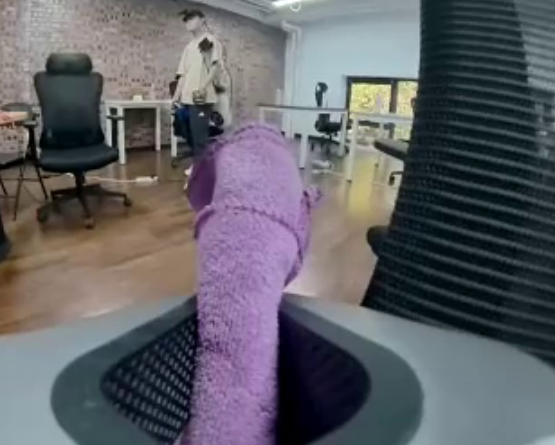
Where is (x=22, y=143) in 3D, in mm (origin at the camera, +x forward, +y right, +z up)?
(2248, -2925, 767)

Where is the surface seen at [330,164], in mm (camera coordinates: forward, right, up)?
(3449, 693, 722)

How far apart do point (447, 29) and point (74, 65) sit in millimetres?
2287

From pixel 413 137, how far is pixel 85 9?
3.99m

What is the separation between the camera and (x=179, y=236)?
1.58 metres

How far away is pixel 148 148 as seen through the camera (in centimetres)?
359.8

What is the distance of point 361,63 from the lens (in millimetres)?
4143

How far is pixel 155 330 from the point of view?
76mm

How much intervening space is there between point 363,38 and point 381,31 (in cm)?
33.7

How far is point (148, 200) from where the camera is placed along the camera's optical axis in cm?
199.7

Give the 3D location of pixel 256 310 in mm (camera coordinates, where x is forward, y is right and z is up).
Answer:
(85, -6, -27)

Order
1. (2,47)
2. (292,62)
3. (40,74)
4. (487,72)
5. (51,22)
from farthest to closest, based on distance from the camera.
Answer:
(292,62) → (51,22) → (2,47) → (40,74) → (487,72)

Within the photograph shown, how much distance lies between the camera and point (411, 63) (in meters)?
3.71

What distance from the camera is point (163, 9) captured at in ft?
9.45

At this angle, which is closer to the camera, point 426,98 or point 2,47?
point 426,98

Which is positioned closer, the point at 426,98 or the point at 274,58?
the point at 426,98

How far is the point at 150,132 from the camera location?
3.54m

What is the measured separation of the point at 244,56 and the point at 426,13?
16.759 feet

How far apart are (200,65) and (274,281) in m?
2.56

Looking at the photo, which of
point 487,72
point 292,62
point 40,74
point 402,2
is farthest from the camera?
point 292,62

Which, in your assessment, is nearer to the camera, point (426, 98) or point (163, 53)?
point (426, 98)

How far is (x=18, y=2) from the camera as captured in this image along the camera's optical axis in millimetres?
1542

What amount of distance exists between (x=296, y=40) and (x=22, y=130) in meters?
4.77
